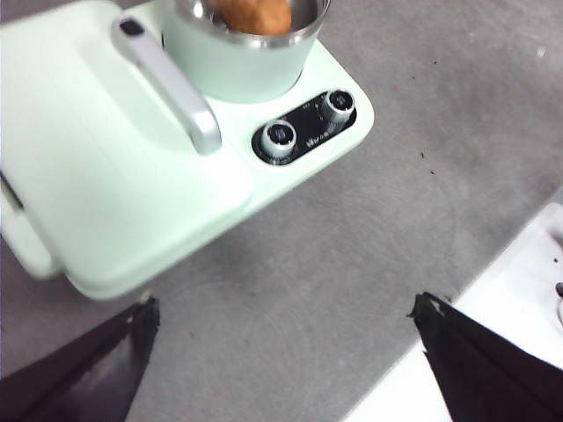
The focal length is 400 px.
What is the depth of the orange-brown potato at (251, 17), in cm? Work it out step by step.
Real span ≈ 6.5 cm
Opposite edges: (223, 17), (291, 17)
Span in pixels = 291 − 223 = 68 px
Depth = focal length × real span ÷ span in pixels = 400 × 6.5 ÷ 68 = 38.2 cm
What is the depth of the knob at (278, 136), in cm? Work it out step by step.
Real span ≈ 3.8 cm
Opposite edges: (276, 158), (281, 120)
Span in pixels = √((281 − 276)² + (158 − 120)²) = 38 px
Depth = focal length × real span ÷ span in pixels = 400 × 3.8 ÷ 38 = 40.0 cm
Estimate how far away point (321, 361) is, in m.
0.389
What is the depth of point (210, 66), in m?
0.369
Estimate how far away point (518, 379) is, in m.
0.075
